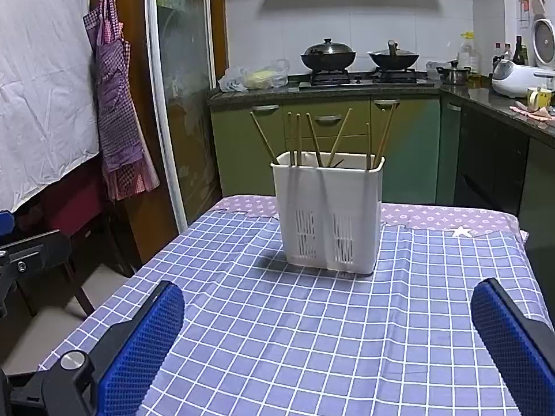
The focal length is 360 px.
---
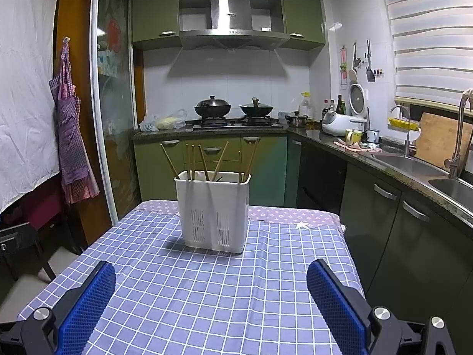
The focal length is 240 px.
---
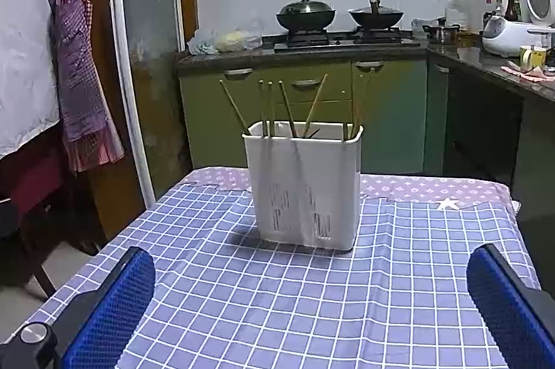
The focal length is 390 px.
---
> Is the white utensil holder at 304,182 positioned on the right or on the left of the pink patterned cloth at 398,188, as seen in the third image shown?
left
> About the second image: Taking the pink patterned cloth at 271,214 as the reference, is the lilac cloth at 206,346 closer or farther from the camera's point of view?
closer
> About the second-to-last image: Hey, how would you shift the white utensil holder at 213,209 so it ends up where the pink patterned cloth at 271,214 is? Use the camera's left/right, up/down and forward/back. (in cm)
16.2 right, 2.2 down, 17.7 forward
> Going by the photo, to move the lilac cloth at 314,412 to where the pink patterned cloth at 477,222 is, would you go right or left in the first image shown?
right
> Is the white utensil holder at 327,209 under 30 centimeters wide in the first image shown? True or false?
True
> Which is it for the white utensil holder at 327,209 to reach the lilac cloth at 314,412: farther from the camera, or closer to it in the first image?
closer
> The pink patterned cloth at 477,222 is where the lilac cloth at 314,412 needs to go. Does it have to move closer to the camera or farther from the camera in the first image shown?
farther
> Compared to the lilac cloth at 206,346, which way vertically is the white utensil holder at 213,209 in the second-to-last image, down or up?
up
